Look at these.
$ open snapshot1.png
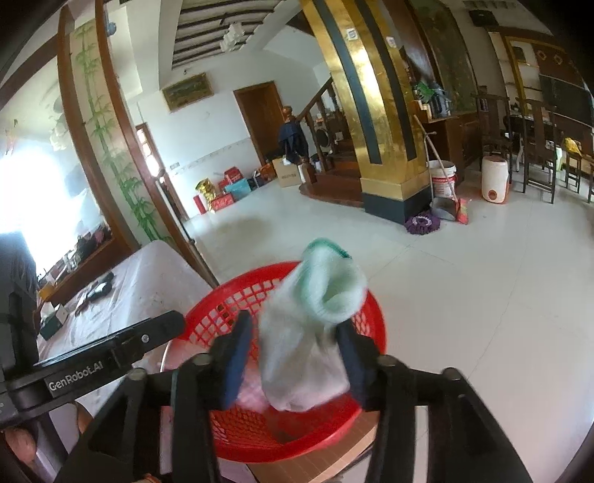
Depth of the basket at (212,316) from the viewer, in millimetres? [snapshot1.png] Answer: approx. 252 millimetres
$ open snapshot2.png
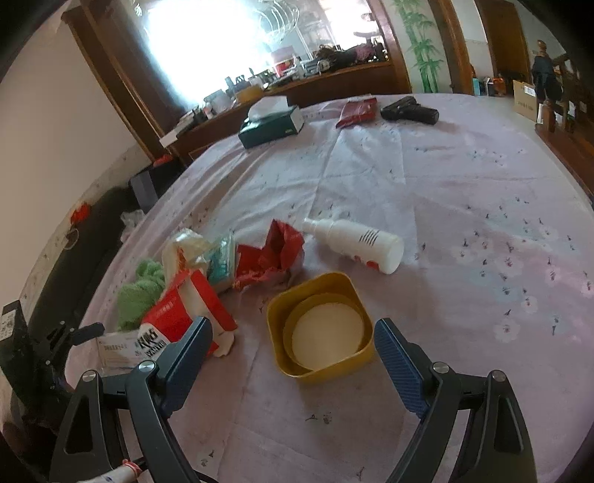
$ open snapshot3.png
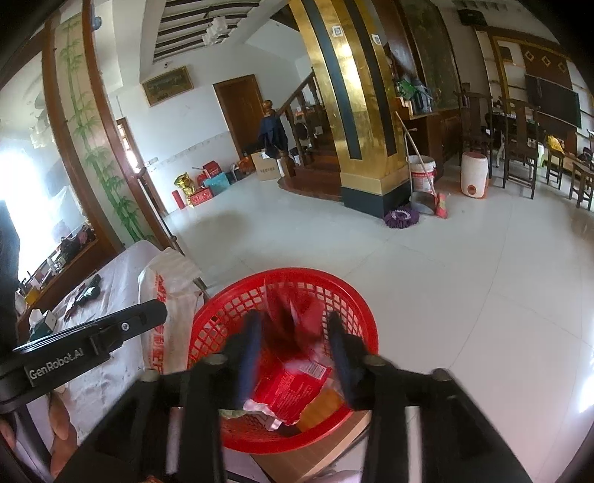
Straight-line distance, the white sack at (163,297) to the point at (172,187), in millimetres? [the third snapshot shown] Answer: approx. 4479 millimetres
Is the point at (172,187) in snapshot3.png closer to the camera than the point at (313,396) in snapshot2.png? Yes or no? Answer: no
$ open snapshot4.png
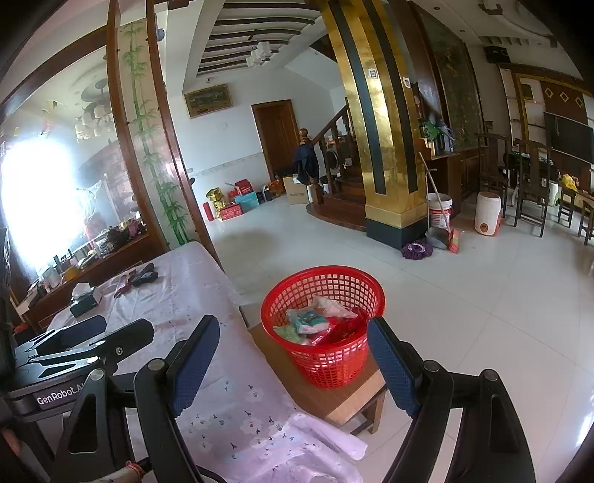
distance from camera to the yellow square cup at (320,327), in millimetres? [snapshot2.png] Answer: approx. 154 millimetres
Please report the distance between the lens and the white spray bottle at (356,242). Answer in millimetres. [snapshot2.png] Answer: approx. 165 millimetres
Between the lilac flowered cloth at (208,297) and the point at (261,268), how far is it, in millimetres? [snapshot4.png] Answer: approx. 1692 millimetres
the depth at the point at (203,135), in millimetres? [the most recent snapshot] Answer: approx. 3846 millimetres
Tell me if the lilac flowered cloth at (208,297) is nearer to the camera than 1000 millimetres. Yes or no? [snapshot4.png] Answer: yes
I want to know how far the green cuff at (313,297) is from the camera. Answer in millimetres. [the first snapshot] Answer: approx. 110 millimetres
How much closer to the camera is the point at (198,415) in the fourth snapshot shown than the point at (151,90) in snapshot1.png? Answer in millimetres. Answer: 2540 millimetres
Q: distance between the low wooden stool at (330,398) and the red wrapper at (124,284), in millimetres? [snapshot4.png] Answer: approx. 766 millimetres
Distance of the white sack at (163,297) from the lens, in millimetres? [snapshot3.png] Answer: approx. 147 millimetres
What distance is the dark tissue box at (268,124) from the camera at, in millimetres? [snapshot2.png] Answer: approx. 450 millimetres
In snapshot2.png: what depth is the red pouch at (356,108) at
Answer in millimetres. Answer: approx. 411 millimetres
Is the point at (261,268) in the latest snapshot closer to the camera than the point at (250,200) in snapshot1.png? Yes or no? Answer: yes
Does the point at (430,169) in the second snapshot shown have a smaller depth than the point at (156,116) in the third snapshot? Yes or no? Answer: yes
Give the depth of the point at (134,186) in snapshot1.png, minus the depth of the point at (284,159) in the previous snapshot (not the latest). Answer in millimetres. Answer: -1962 millimetres
